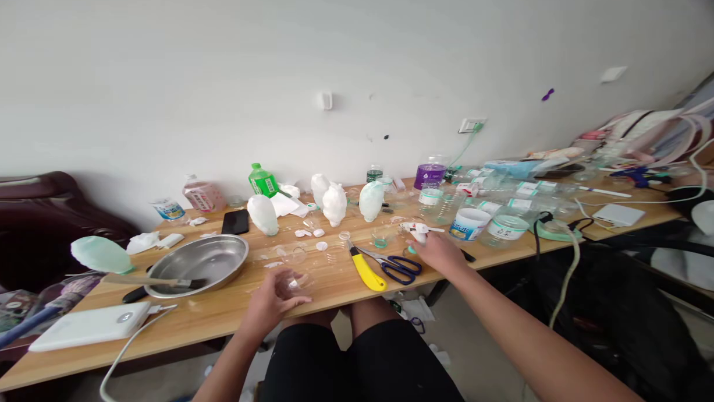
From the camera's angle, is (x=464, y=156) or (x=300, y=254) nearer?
(x=300, y=254)

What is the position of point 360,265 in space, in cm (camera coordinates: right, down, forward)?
(0.5, 19.5, 42.8)

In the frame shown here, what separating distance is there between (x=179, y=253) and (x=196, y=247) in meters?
0.035

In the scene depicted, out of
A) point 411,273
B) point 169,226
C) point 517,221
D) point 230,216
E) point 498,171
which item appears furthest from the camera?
point 498,171

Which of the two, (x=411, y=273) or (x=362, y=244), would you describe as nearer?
(x=411, y=273)

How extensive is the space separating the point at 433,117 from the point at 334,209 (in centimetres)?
68.3

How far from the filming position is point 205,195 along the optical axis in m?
0.575

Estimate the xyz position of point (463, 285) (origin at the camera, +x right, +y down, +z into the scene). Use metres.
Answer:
(0.173, 0.185, 0.331)

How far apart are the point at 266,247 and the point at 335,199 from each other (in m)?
0.264

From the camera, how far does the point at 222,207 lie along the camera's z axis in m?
0.648

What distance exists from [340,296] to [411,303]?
850 millimetres

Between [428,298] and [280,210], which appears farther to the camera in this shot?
[428,298]

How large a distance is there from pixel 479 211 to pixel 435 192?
160mm

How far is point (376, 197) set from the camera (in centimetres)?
52.3

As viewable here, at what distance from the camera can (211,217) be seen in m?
0.616

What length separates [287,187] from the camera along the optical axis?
668 millimetres

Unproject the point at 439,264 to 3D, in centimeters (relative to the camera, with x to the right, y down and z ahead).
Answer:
(15.1, 15.7, 36.9)

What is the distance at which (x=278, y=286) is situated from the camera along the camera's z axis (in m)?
0.344

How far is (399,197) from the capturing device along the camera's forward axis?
28.51 inches

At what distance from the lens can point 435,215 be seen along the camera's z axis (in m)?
0.608

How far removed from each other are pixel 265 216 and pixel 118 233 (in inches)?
25.85

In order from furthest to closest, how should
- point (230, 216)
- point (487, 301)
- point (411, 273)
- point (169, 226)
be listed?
point (230, 216)
point (169, 226)
point (411, 273)
point (487, 301)

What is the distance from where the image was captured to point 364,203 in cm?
53.2
